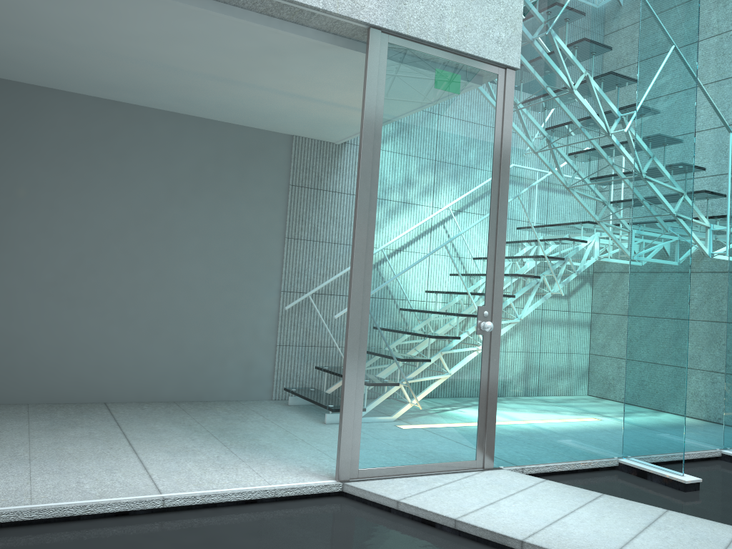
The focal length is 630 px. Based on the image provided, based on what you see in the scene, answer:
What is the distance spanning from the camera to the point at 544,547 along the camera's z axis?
2.17 meters

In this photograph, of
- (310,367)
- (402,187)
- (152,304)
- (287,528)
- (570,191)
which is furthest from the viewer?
(310,367)

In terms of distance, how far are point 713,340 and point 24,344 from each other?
4.34 m

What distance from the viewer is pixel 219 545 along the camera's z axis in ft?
7.03

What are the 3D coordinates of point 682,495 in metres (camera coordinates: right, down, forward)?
(1.57, 1.20, 3.14)

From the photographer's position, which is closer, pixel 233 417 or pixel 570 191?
pixel 570 191

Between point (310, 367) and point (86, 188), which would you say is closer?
point (86, 188)

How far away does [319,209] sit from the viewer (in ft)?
16.1

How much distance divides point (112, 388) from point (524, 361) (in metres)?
2.67

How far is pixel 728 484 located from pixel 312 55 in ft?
10.4

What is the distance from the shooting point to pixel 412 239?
299 centimetres

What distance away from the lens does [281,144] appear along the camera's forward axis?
479 cm

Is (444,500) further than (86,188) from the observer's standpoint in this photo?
No

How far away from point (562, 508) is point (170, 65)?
2.94m

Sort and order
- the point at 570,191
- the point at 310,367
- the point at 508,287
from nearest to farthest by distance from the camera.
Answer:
1. the point at 508,287
2. the point at 570,191
3. the point at 310,367

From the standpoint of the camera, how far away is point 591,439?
3.50 metres

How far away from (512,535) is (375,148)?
1.69 meters

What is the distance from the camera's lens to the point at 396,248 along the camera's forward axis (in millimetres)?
2942

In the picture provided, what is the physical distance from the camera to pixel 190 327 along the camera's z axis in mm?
4436

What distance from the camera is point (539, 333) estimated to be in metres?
3.34

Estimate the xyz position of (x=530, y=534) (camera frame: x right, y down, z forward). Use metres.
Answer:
(0.59, 1.01, 2.28)

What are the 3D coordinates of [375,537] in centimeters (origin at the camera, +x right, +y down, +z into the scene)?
(4, 104, 231)

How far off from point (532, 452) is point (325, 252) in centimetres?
227
